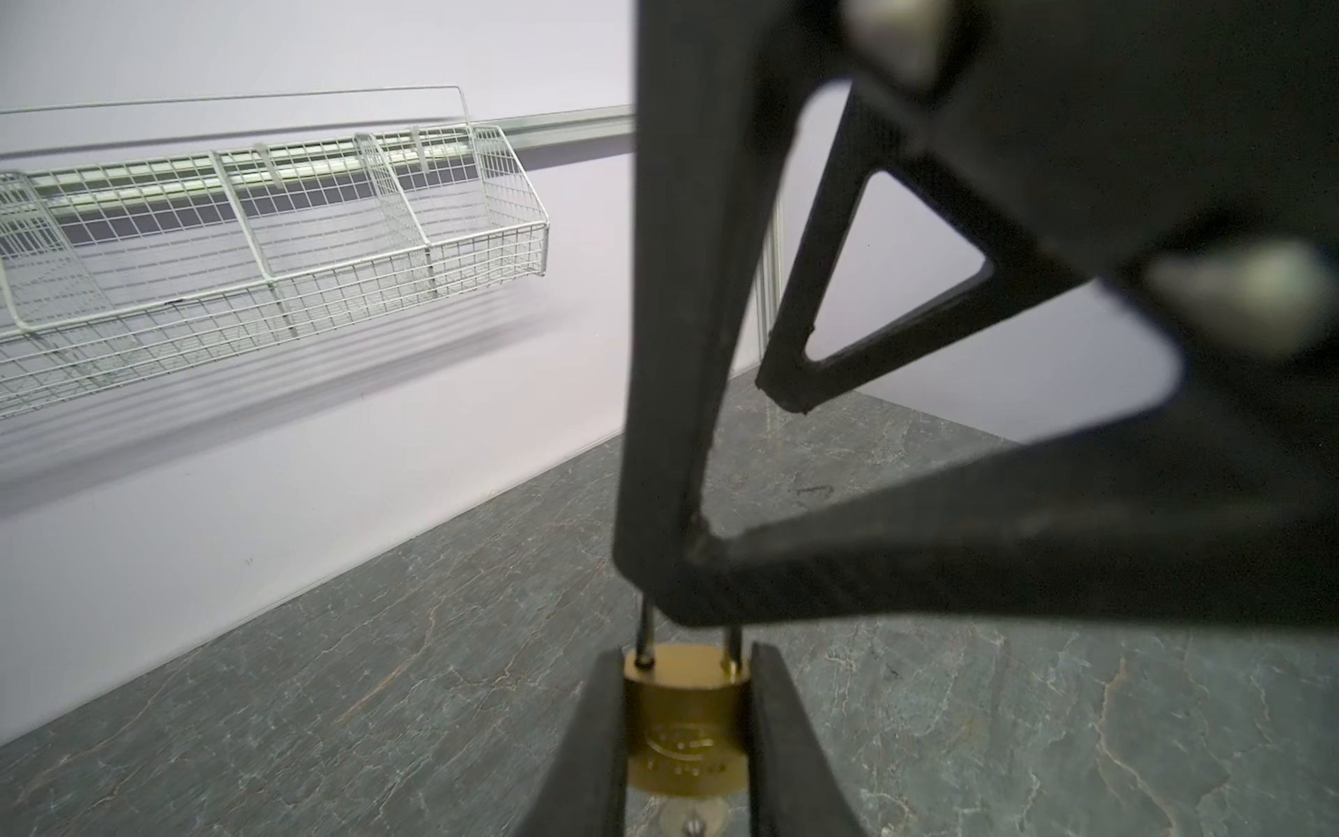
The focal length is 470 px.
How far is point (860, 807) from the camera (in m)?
0.282
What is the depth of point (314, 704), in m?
0.393
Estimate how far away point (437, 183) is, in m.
0.502
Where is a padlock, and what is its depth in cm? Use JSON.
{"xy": [685, 684], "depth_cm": 8.0}
